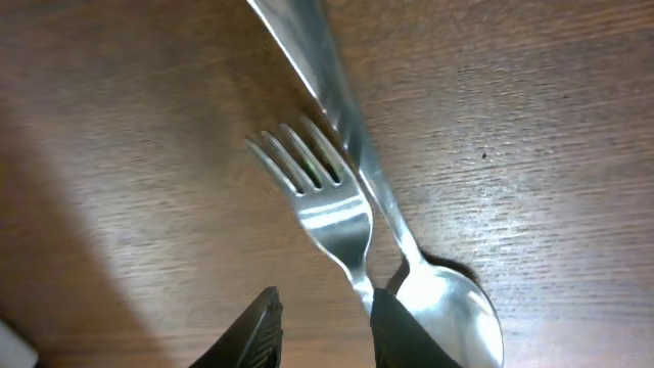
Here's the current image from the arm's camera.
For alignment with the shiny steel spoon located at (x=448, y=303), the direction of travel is right.
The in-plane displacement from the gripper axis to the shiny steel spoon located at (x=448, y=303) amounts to 0.053 m right and 0.034 m down.
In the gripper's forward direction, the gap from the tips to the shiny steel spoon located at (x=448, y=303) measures 0.035 m.
